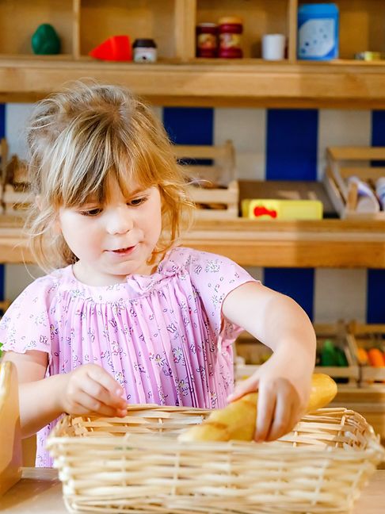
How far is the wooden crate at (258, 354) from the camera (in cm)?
249.4
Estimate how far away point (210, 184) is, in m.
2.498
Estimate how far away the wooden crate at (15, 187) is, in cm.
231.3
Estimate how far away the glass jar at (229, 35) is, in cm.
242.0
